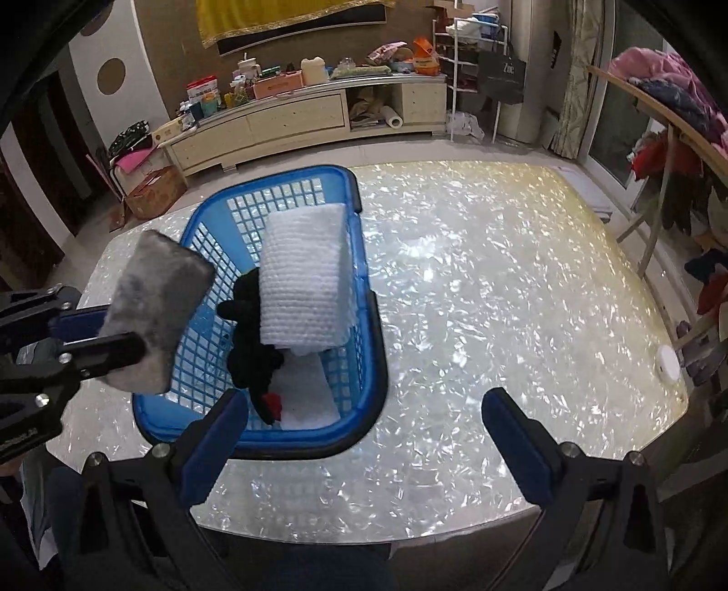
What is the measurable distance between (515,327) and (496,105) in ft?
5.756

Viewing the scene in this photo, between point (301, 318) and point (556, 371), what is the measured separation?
0.938ft

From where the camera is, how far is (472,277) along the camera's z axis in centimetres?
34.5

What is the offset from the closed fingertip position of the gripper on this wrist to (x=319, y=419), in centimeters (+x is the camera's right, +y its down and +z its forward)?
(-4.4, 6.6, 11.5)

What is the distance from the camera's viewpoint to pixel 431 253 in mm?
372

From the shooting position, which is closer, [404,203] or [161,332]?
[161,332]

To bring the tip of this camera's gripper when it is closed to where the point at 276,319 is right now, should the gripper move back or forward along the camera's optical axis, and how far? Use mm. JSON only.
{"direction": "forward", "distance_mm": 93}

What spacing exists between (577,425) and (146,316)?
1.293 ft

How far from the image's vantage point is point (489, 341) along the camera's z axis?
0.296m

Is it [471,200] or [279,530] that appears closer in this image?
[279,530]

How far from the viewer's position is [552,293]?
321 mm

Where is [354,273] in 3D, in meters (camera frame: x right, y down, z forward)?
(-0.008, -0.025, 0.192)

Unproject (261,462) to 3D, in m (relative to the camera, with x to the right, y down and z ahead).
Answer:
(-0.107, 0.158, 0.242)

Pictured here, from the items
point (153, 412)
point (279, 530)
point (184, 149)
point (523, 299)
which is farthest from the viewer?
point (184, 149)

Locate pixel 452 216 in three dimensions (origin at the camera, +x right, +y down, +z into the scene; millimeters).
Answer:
(139, -148, 412)

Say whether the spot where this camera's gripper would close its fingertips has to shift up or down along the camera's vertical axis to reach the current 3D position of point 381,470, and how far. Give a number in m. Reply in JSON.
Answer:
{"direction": "down", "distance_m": 0.116}

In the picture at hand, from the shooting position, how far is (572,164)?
4.408ft

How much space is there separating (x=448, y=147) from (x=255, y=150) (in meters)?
1.168

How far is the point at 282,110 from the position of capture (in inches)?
48.15

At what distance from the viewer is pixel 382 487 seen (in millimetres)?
223

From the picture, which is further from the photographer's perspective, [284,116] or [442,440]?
[284,116]

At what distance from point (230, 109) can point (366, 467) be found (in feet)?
5.712

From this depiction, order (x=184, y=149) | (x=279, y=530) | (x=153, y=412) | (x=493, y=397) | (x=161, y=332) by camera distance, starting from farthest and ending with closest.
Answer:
(x=184, y=149)
(x=279, y=530)
(x=153, y=412)
(x=161, y=332)
(x=493, y=397)

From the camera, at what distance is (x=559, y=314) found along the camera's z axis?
0.304 metres

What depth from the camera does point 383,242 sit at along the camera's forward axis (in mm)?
390

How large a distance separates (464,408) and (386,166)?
466 mm

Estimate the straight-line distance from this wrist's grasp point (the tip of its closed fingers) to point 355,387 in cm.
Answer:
15.1
